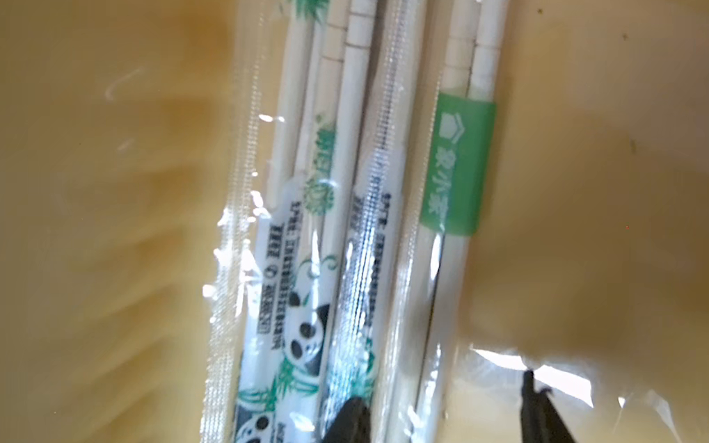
[INFO] closer: the spot at <532, 16> or the spot at <350, 264>: spot at <532, 16>
[INFO] closer: the spot at <217, 157> or the spot at <677, 186>: spot at <677, 186>
[INFO] the spot at <327, 33> observed depth (centimetres): 10
[INFO] the spot at <527, 316> depth value (centimetres): 10
[INFO] the spot at <611, 291> z-depth (centimetres): 10
[INFO] Euclidean the spot at <532, 16>–the spot at <527, 316> (centimetres): 6
